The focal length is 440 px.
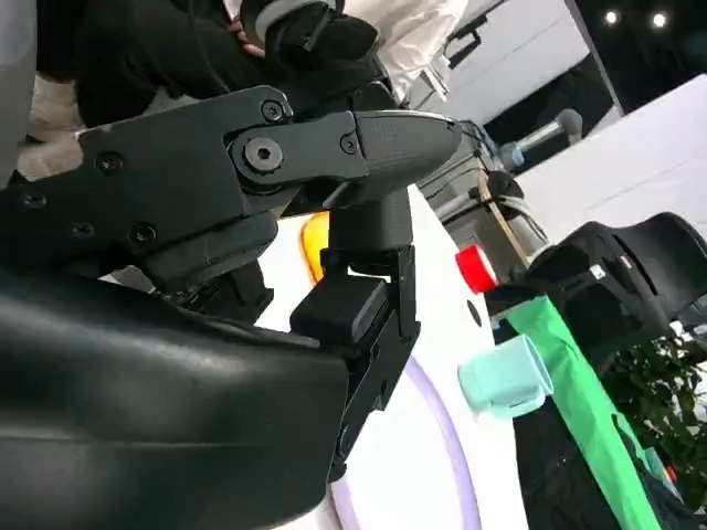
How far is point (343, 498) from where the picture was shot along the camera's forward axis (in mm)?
234
